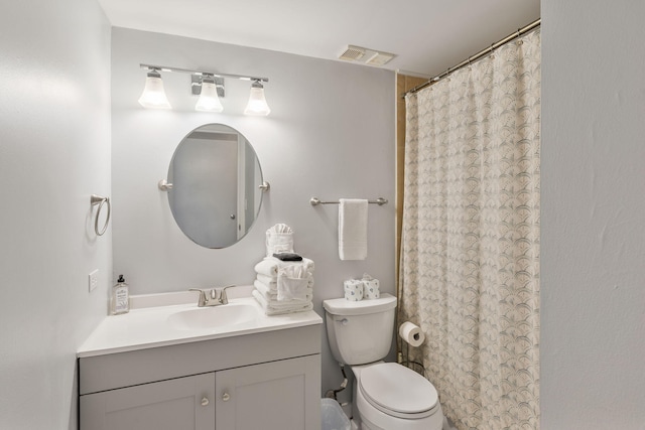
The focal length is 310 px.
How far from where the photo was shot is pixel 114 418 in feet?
4.15

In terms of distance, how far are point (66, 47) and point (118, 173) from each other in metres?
0.70

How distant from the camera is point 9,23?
2.54 ft

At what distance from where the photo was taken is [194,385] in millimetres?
1363

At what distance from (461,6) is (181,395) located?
2178 millimetres

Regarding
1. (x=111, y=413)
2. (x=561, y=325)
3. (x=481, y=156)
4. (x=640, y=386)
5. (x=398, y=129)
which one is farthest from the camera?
(x=398, y=129)

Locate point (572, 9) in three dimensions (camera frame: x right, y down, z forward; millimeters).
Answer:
(388, -319, 488)

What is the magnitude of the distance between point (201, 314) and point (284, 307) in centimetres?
47

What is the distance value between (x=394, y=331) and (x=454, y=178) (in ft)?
3.75

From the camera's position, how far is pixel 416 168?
2.13 meters

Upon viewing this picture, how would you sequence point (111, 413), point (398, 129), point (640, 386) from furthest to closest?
point (398, 129)
point (111, 413)
point (640, 386)

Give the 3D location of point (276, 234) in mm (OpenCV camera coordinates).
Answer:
(-273, 114, 1871)

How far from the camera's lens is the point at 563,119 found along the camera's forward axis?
0.50m

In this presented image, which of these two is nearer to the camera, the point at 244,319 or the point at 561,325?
the point at 561,325

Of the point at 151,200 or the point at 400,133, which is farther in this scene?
the point at 400,133

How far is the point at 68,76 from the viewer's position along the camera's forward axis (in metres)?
1.12

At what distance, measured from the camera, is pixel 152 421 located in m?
1.31

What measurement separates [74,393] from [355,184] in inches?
68.3

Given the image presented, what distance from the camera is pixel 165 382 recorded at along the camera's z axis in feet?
4.35

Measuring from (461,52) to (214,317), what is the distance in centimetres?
216

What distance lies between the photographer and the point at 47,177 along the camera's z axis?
3.22ft

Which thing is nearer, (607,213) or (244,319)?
(607,213)

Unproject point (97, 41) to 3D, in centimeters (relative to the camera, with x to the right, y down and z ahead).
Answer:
(-102, -78, 142)
